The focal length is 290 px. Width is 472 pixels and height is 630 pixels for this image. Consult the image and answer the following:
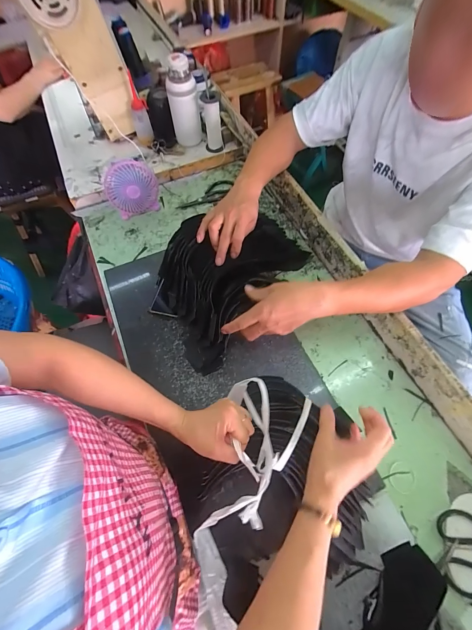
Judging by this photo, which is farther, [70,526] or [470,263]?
[470,263]

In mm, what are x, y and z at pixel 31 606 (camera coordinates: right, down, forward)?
(-107, 153, 150)

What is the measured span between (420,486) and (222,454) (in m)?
0.370

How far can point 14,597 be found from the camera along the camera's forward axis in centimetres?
15.0

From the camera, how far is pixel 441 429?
535 millimetres

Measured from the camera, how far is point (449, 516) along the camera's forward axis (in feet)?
1.523

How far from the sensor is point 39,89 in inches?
40.68

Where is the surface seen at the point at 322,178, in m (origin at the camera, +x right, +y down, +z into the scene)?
(0.588, -0.927, 1.951)

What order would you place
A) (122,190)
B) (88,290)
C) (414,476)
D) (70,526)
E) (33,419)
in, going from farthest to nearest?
(88,290) → (122,190) → (414,476) → (33,419) → (70,526)

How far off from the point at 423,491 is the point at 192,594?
1.308 feet

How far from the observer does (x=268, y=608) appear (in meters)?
0.270

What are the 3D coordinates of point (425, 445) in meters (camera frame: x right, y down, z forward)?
(0.345, 0.239, 0.522)

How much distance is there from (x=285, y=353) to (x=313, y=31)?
250.9cm

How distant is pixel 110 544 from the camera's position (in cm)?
20.1

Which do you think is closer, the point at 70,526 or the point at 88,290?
the point at 70,526

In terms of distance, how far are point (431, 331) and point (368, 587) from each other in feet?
1.939

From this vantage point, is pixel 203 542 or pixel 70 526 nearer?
pixel 70 526

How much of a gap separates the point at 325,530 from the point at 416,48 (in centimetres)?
68.6

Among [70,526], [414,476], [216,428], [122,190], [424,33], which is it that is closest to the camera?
[70,526]

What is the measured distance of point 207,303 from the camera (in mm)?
551

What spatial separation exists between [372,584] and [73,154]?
128.5 centimetres

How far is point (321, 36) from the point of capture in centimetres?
184.7

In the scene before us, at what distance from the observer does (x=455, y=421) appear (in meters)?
0.512
